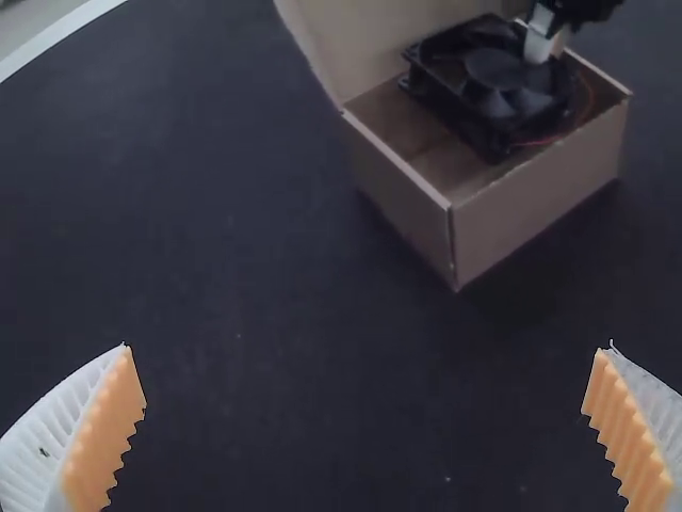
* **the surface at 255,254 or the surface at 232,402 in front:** surface at 232,402
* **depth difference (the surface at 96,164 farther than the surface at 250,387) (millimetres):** 171
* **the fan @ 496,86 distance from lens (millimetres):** 346
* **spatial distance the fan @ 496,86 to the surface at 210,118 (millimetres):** 322
